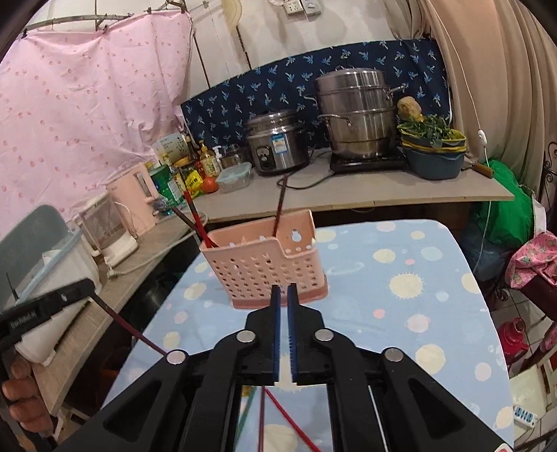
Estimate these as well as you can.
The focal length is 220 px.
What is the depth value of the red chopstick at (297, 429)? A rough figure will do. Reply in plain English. Seen from the camera, the red chopstick at (297, 429) lies at a depth of 8 inches.
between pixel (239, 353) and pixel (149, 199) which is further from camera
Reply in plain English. Between pixel (149, 199) and pixel (239, 353), the one that lies farther from the camera is pixel (149, 199).
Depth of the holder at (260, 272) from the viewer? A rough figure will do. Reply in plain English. Looking through the camera, the holder at (260, 272) is about 14 inches away.
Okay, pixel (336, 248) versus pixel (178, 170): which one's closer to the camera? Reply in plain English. When pixel (336, 248) and pixel (178, 170) are compared by distance to the camera, the closer is pixel (336, 248).
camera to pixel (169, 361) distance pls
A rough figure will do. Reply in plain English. Relative to the camera, pixel (169, 361) sits at a depth of 2 inches.
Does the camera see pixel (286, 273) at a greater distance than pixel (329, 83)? No.
